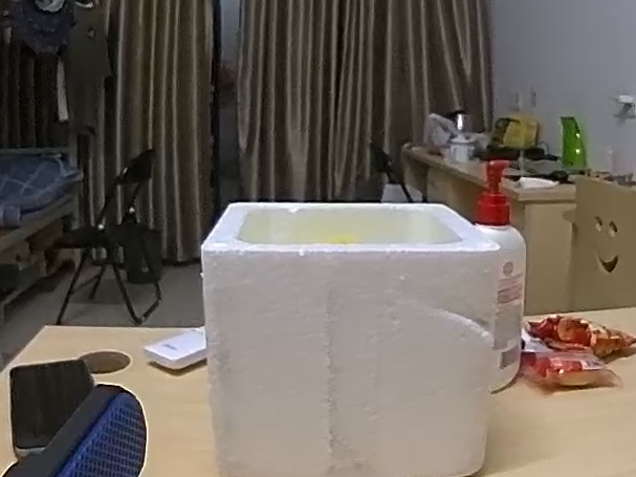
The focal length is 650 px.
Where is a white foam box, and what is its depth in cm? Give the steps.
Pixel: (347, 321)
Opposite edges: (207, 345), (491, 345)
Span in pixels = 491 - 207 = 284 px
Real span ~ 17.1 cm
Distance = focal length * real span / span in pixels = 650 * 17.1 / 284 = 39.1 cm
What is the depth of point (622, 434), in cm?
45.7
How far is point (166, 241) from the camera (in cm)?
367.8
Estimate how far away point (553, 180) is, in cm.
209.7
